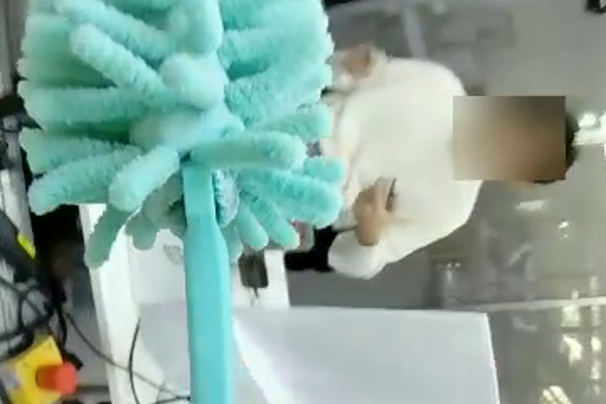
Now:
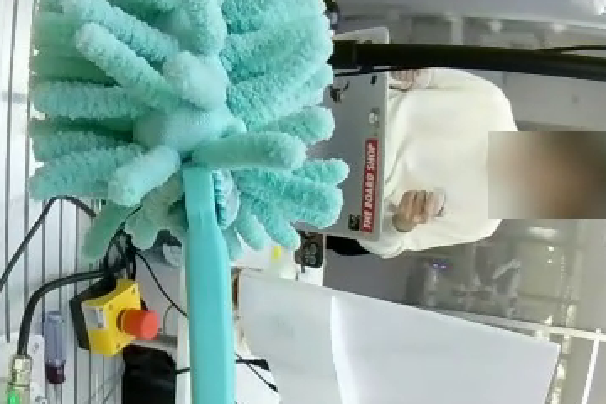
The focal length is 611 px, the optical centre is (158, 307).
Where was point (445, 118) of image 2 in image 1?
[398, 108]
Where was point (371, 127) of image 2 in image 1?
hidden
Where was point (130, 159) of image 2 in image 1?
moved
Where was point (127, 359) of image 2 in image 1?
out of view
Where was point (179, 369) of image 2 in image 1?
out of view
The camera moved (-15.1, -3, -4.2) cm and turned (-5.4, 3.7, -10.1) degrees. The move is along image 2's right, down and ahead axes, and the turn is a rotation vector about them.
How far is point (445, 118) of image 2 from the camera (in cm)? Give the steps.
Match in image 1: (398, 108)
Lens distortion: too large to triangulate
Depth by eye ~ 143.7 cm
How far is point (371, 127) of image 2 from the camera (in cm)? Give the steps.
Match in image 1: hidden, so can't triangulate
Depth by eye ~ 89.5 cm
